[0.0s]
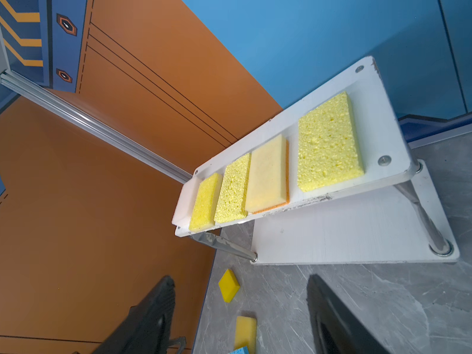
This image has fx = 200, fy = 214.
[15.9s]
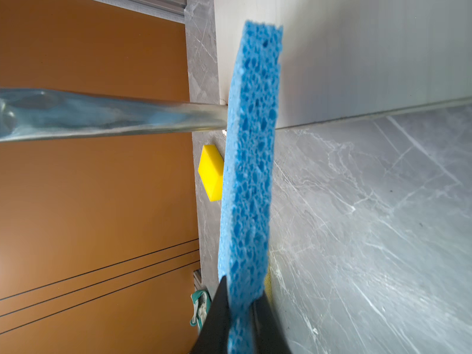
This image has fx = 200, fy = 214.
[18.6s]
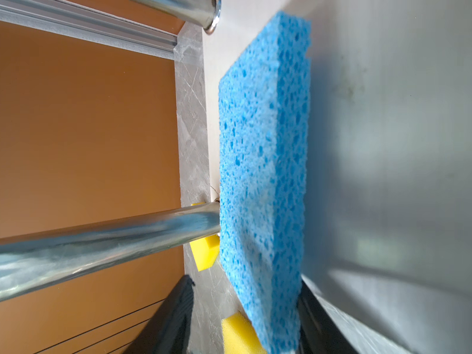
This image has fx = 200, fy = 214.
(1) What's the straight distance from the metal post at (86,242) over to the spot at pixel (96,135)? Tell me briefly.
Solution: Roughly 16.0 inches in a straight line.
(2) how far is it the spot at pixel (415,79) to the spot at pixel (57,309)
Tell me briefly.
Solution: They're about 25.4 inches apart.
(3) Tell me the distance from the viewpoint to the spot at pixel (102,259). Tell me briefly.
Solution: 4.8 inches or so.
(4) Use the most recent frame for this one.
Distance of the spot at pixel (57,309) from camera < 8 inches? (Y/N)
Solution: N
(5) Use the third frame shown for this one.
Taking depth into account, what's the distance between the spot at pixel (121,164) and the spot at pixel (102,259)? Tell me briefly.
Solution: roughly 15.7 inches
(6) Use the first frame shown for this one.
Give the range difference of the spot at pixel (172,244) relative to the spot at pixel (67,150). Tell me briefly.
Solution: The spot at pixel (172,244) sits 6.5 inches further back.
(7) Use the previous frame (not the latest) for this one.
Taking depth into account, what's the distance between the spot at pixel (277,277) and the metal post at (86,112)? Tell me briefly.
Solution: About 11.1 inches, straight-line.
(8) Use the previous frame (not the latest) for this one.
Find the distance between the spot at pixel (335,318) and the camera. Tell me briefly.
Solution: Depth: 8.2 inches.
